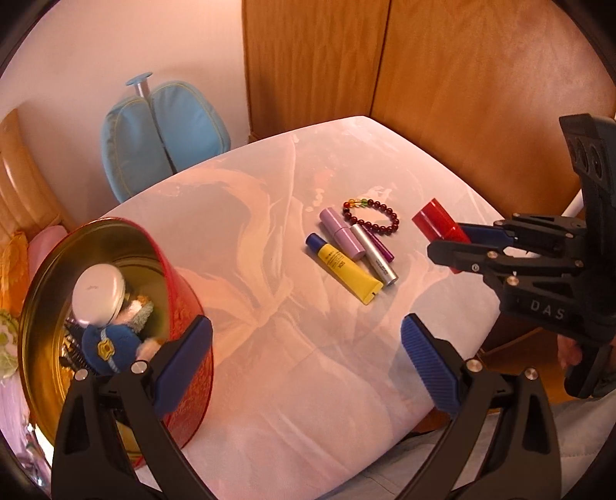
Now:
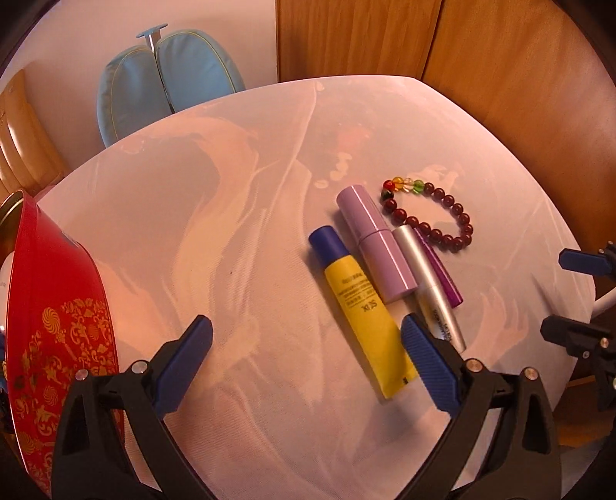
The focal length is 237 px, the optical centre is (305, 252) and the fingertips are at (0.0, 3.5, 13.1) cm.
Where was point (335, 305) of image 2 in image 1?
[326, 267]
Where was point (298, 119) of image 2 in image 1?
[287, 169]
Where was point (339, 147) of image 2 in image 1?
[316, 185]
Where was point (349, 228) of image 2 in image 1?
[327, 229]
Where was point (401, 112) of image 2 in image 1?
[353, 151]
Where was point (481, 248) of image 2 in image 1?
[407, 230]
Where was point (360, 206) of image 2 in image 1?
[331, 218]
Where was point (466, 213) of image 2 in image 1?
[394, 213]
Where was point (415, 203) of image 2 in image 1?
[363, 212]
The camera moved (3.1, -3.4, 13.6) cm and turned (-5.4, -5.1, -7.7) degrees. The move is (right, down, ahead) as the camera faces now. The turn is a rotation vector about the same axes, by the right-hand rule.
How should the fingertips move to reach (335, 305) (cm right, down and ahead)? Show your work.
Same point in image 1: (326, 267)
Lens distortion: small
Without the rotation = (326, 267) rotated by (5.4, 5.1, 7.7) degrees = (347, 249)
Disparity in y = 249 − 305 = -56 px
Pixels from centre = 249 − 252 = -3 px
Depth = (focal length × move down − pixels from centre × move ahead) / disparity = (237 × (-3.4) − (-3) × 13.6) / (-56) = (-805.8 − (-40.8)) / (-56) = -765 / (-56) = 13.7 cm
Right of the camera = (x − centre x) × depth / focal length = (335 − 305) × 13.7 / 237 = 1.7 cm
Down from the camera = (y − centre y) × depth / focal length = (305 − 252) × 13.7 / 237 = 3.1 cm
Offset = (right, down, depth) − fingertips = (1.7, 3.1, 13.7) − (0.0, 3.5, 13.1) = (1.7, -0.4, 0.6) cm
Is that point where the fingertips would close? maybe
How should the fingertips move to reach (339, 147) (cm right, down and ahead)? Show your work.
Same point in image 1: (316, 185)
Lens distortion: too large to triangulate
Estimated depth ≈ 19.6 cm
Right of the camera ≈ 3.0 cm
Down from the camera ≈ -9.4 cm
Offset = (right, down, depth) − fingertips = (3.0, -9.4, 19.6) − (0.0, 3.5, 13.1) = (3.0, -12.9, 6.5) cm
Is that point where the fingertips would close? no
